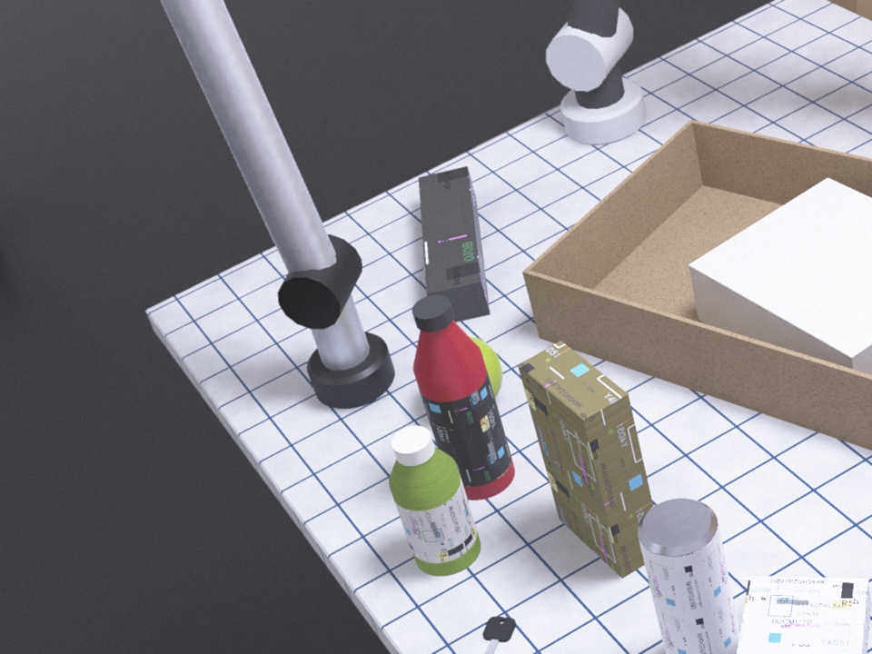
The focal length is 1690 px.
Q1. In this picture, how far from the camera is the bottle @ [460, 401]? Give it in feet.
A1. Maybe 4 ft.

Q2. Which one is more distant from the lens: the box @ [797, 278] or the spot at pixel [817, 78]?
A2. the spot at pixel [817, 78]

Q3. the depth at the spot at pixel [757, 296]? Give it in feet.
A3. About 5 ft from the camera.

